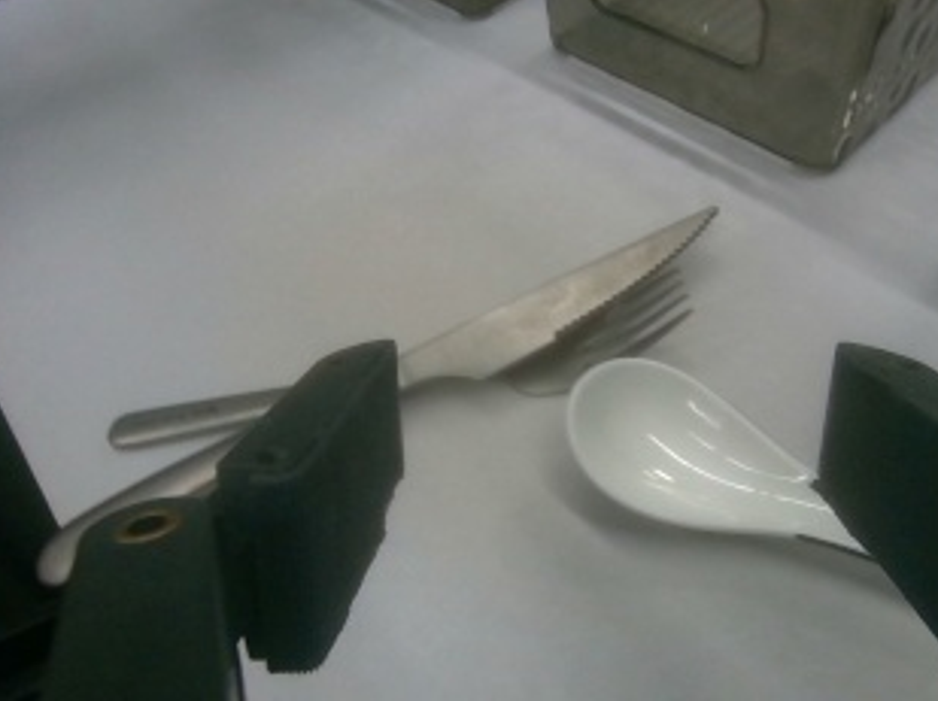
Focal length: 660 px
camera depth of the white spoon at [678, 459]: 6.9 inches.
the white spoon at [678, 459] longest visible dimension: 2.7 inches.
